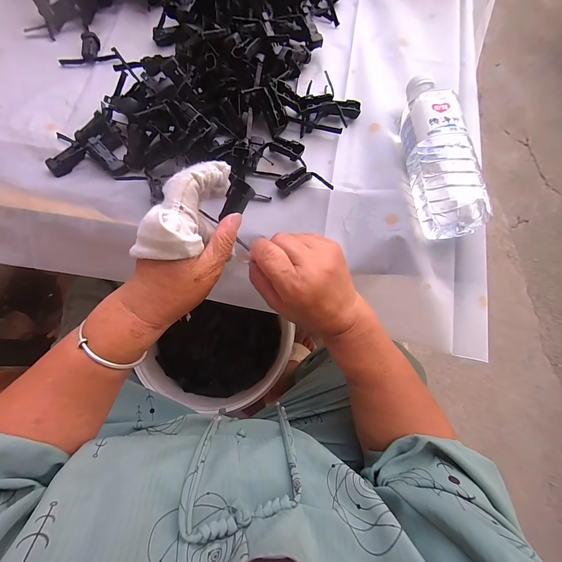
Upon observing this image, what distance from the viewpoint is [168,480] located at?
193mm

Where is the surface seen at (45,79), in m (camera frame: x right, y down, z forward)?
(-0.328, -0.280, 0.375)

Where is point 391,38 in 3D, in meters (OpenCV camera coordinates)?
(0.166, -0.366, 0.406)

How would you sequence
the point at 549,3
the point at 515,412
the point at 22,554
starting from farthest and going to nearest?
the point at 549,3
the point at 515,412
the point at 22,554

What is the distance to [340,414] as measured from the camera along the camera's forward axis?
0.355 m

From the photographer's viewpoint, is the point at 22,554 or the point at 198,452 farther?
the point at 198,452

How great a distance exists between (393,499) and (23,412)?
29.2 centimetres

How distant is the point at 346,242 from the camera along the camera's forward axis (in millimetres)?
321

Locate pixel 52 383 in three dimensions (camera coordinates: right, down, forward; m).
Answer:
(-0.177, 0.079, 0.208)

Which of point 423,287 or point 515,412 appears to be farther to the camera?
point 515,412

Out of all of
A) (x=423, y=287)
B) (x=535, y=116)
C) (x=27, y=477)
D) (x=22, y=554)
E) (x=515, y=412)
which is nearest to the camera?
(x=22, y=554)

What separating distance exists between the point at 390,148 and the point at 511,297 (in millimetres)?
833

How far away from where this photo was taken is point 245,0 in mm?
347

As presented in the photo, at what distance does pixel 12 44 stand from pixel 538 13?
1.888m

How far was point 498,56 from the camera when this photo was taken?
1140 millimetres

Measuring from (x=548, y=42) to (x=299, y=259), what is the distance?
1.768 m

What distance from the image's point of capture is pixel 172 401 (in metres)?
0.443

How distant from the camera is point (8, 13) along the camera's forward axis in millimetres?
401

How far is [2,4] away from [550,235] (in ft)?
4.883

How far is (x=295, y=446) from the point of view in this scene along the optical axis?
242 millimetres

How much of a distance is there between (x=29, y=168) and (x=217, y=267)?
299mm

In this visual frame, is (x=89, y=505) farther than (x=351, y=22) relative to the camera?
No

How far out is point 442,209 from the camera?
31.7 cm
